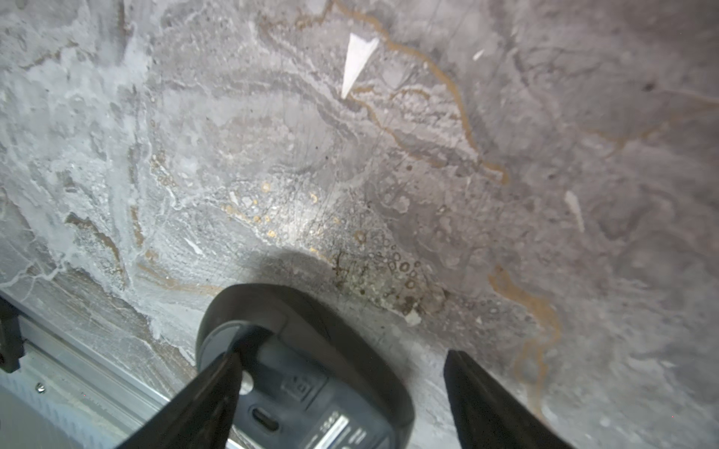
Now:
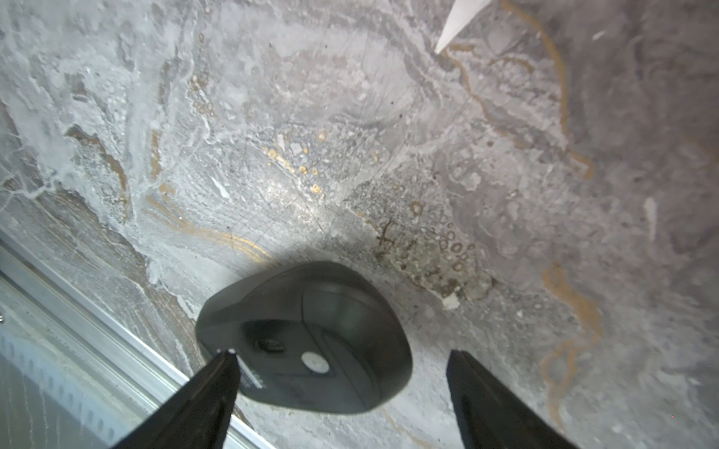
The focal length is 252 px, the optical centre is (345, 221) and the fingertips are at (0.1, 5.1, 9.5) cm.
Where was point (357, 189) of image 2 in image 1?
[306, 228]
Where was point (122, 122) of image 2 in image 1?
[106, 204]
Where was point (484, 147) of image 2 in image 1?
[404, 172]
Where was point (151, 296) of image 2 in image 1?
[157, 351]
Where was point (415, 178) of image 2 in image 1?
[353, 209]
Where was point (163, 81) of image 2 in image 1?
[131, 164]
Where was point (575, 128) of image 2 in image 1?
[480, 140]
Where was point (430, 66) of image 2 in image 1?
[340, 110]
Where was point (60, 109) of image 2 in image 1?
[57, 202]
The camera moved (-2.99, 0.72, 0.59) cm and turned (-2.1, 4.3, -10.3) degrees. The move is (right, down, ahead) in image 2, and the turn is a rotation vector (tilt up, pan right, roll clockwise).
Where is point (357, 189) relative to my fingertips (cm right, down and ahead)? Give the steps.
In image 1: (306, 228)
Lens distortion: small
With the camera's turn undone = (306, 228) rotated by (2.1, -4.3, 10.3) degrees = (287, 210)
Shift in x = 287 - 357 = -70 px
Pixels from centre = 287 - 345 = -58 px
Depth = (focal length * move right - pixels from centre * move ahead) / shift = (252 * (-2.99) - (-58) * 0.59) / (-70) = (-753.48 - (-34.22)) / (-70) = -719.26 / (-70) = 10.3 cm
Right of the camera = (x - centre x) * depth / focal length = (357 - 345) * 10.3 / 252 = 0.5 cm
Down from the camera = (y - centre y) * depth / focal length = (189 - 221) * 10.3 / 252 = -1.3 cm
Offset = (right, down, depth) - fingertips = (0.5, -1.3, 10.3) - (0.1, 5.1, 9.5) = (0.4, -6.4, 0.8) cm
Between the fingers? no
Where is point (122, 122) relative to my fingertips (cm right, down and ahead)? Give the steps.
In image 1: (106, 204)
Lens distortion: small
With the camera's turn undone = (106, 204) rotated by (2.1, -4.3, 10.3) degrees = (74, 145)
Shift in x = 74 - 122 = -48 px
Pixels from centre = 74 - 345 = -271 px
Depth = (focal length * move right - pixels from centre * move ahead) / shift = (252 * (-2.99) - (-271) * 0.59) / (-48) = (-753.48 - (-159.89)) / (-48) = -593.59 / (-48) = 12.4 cm
Right of the camera ≈ -11.0 cm
Down from the camera ≈ -4.6 cm
Offset = (right, down, depth) - fingertips = (-11.0, -4.6, 12.4) - (0.1, 5.1, 9.5) = (-11.1, -9.7, 2.9) cm
Between the fingers? no
